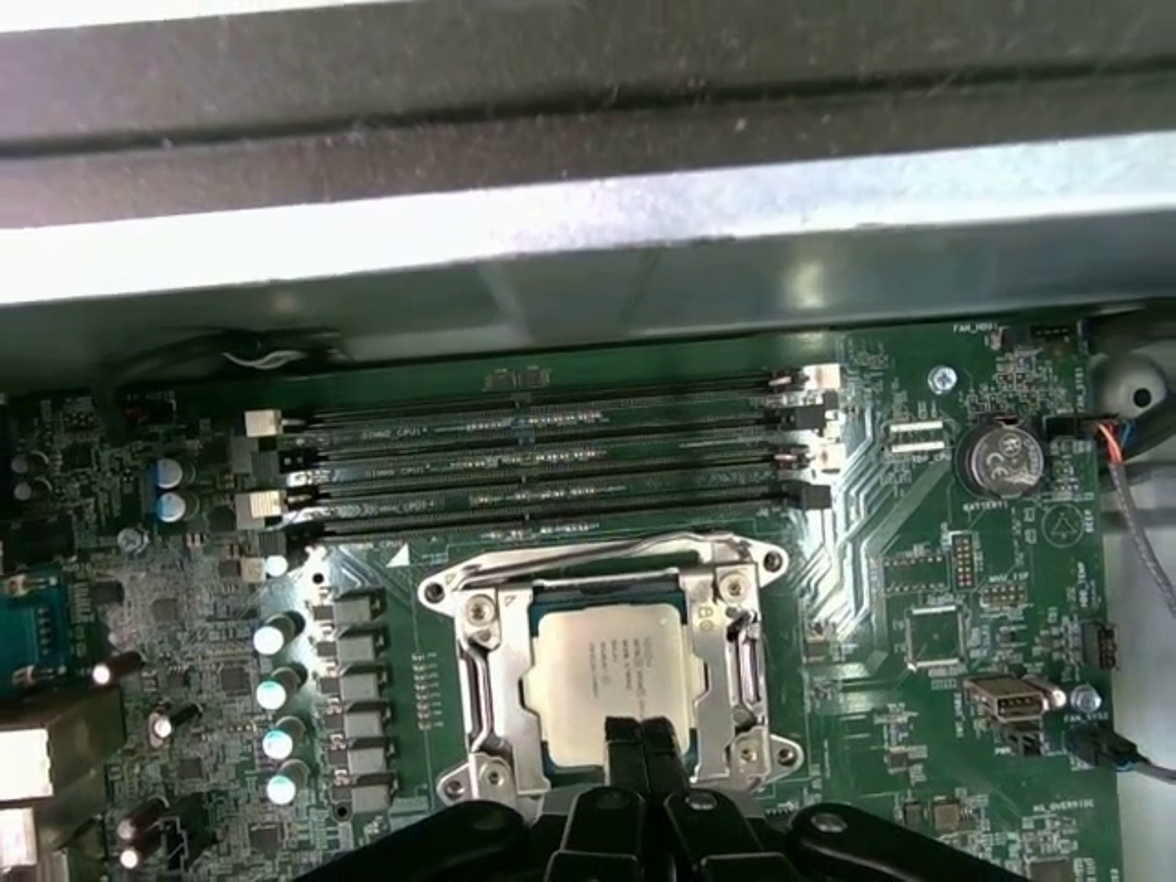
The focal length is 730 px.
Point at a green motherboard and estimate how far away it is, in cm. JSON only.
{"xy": [915, 460], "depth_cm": 20.5}
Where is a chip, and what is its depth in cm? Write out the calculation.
Pixel: (607, 660)
Opposite edges: (524, 695), (701, 672)
Size in pixels = √((701 - 524)² + (695 - 672)²) = 178 px
True size ≈ 4.8 cm
Depth = focal length · true size / size in pixels = 730 · 4.8 / 178 = 19.7 cm
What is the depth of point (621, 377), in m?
0.202
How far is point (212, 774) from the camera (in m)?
0.203
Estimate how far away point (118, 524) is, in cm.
20.1
